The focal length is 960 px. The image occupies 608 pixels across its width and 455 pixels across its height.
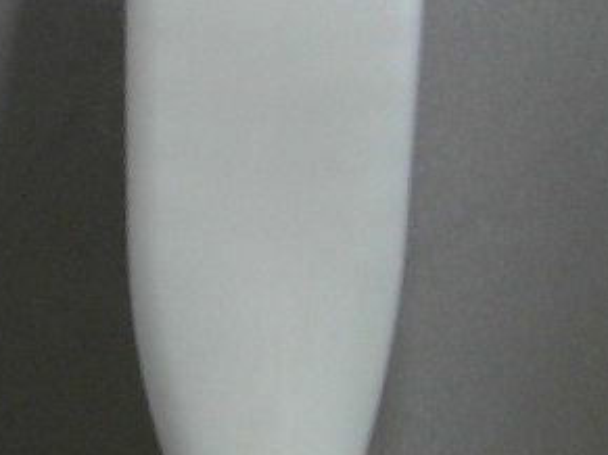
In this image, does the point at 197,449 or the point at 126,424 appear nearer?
the point at 197,449

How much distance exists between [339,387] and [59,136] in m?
0.12

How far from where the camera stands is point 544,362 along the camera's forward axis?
0.23 m

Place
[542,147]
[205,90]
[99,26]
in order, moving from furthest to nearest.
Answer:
[542,147] → [99,26] → [205,90]

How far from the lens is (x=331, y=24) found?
0.363ft

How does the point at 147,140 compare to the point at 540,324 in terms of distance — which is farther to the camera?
the point at 540,324

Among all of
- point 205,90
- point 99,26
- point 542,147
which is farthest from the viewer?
point 542,147

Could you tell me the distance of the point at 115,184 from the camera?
0.701 ft

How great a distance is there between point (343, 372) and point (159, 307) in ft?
0.07

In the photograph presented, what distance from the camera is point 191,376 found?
111mm

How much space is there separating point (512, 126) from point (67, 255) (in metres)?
0.11

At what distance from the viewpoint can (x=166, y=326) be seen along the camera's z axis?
0.362 feet

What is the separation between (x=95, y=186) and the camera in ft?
0.70

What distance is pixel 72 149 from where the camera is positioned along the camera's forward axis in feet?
0.69

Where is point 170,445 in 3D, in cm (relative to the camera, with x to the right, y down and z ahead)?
(-1.6, 2.6, 11.3)

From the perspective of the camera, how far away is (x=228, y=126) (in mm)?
109

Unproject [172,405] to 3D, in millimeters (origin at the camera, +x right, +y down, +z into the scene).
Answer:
(-15, 21, 112)

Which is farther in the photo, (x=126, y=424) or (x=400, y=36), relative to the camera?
(x=126, y=424)

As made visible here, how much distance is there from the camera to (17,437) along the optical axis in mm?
212

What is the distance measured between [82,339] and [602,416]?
12.2 centimetres

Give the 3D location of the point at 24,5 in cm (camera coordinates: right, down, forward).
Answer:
(-6.2, -5.0, 20.9)

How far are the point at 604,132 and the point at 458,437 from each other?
0.08 metres
